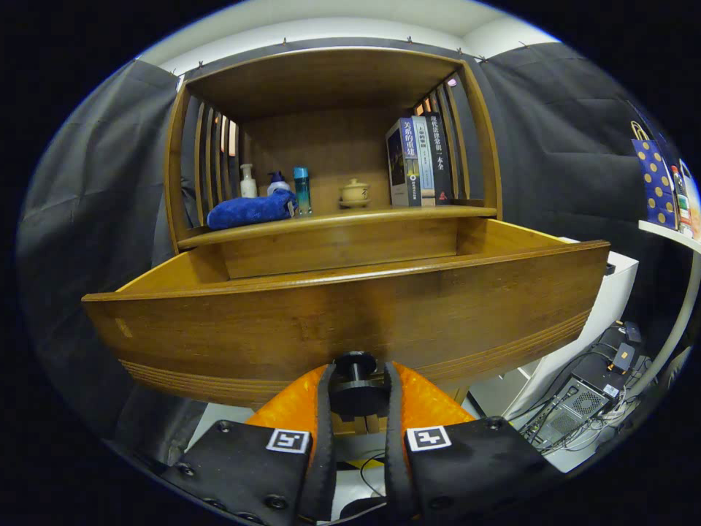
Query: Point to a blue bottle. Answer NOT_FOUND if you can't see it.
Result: (301, 190)
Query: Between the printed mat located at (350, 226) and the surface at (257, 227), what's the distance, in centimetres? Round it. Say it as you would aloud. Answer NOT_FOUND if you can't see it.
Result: NOT_FOUND
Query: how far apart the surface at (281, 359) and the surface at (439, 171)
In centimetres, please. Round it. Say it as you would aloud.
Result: fifty-four centimetres
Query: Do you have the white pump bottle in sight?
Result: yes
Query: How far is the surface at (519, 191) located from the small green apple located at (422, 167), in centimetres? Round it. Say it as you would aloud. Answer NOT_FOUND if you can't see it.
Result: NOT_FOUND
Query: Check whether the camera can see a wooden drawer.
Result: yes
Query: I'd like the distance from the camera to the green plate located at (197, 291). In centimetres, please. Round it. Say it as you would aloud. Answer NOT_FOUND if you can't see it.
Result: NOT_FOUND
